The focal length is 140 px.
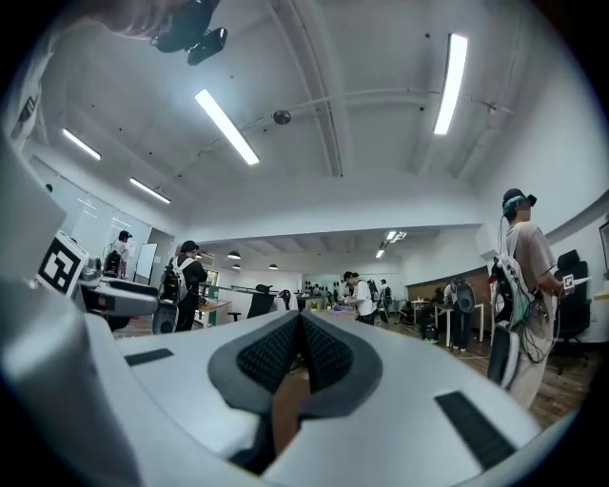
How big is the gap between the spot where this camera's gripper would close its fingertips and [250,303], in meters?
2.68

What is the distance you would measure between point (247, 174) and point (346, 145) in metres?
2.37

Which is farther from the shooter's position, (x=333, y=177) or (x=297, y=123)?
(x=333, y=177)

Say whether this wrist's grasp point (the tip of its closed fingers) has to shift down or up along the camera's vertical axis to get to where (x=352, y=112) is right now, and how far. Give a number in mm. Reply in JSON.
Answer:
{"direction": "up", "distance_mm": 1954}

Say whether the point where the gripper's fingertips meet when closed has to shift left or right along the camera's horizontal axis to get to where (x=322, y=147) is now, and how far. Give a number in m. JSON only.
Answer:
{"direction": "right", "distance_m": 0.385}

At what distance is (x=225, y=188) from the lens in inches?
148.13

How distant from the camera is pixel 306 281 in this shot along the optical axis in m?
5.32

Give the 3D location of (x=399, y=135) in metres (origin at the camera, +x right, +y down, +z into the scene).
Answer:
(1.629, -1.749, 1.817)

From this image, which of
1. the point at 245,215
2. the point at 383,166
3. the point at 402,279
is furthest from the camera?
the point at 402,279

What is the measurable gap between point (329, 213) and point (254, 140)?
202.5 centimetres

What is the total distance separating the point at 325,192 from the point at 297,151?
992mm

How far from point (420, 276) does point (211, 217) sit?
23.288ft

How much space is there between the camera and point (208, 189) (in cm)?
377.6

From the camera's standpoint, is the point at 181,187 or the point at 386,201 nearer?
the point at 386,201

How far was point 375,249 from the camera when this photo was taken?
492.8cm

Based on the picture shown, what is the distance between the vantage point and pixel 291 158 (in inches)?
107.33

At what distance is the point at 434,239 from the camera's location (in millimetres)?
3561

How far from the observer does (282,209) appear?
3.03m

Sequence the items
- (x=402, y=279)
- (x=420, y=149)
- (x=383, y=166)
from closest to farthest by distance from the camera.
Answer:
(x=420, y=149) → (x=383, y=166) → (x=402, y=279)

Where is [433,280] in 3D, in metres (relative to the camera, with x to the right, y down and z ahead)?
(4.165, 1.281, 3.521)

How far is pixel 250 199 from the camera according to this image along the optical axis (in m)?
3.48

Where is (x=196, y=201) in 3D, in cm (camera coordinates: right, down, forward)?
(-370.0, -135.8, 430.3)

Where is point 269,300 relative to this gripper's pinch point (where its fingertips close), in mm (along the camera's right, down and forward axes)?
(-512, 923, 2085)

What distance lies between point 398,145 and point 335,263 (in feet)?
13.66

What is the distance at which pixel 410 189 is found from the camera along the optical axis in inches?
87.72

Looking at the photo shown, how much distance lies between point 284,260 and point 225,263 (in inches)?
101.80

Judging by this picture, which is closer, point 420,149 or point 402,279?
point 420,149
